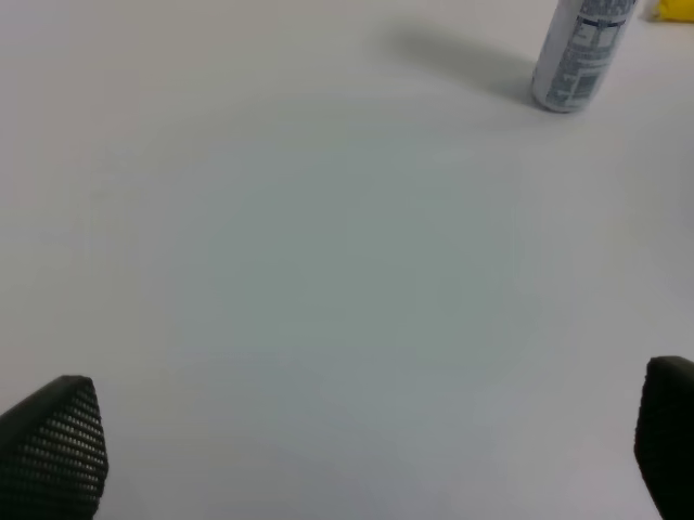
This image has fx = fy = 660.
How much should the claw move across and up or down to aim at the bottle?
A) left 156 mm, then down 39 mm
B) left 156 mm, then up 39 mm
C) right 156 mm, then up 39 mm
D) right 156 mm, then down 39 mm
C
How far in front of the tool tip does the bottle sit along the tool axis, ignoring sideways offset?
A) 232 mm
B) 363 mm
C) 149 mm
B
